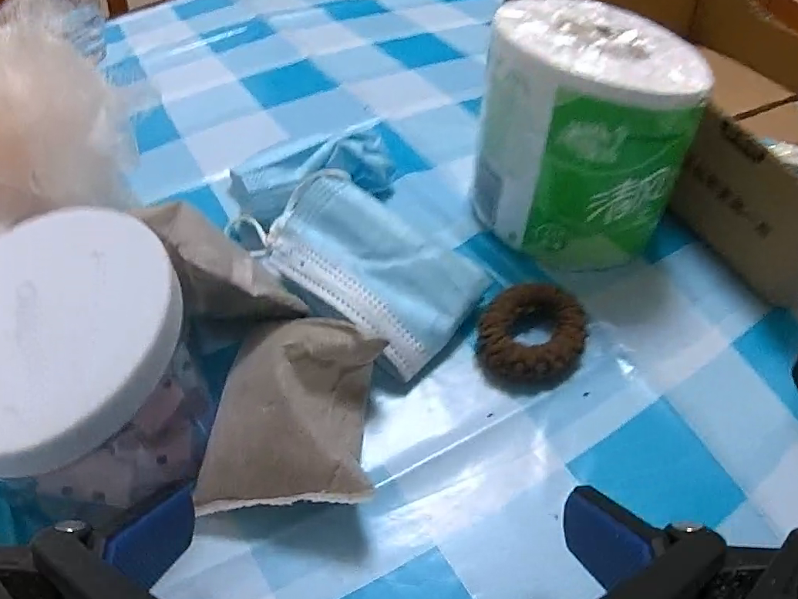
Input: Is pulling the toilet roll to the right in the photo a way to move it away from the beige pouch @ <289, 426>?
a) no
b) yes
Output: b)
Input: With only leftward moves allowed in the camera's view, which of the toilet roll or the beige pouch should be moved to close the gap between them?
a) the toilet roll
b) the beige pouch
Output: a)
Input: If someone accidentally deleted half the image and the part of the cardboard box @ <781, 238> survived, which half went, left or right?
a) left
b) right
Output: a)
